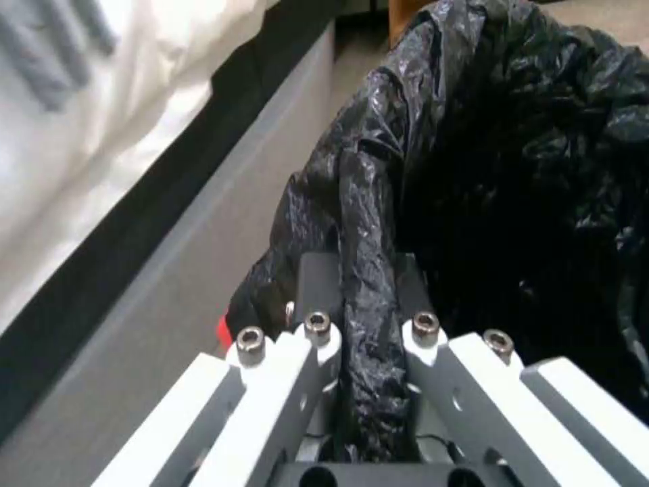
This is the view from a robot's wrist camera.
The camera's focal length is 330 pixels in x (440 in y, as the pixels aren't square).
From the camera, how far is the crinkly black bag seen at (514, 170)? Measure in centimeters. Roughly 17.2 centimeters from the viewpoint.
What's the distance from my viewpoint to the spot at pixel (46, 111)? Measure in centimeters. The camera is 22.8 centimeters from the spot at pixel (46, 111).
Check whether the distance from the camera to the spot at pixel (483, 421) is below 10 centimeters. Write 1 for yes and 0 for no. 1
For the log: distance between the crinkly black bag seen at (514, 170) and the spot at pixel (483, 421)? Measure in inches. Looks like 5.2 inches.
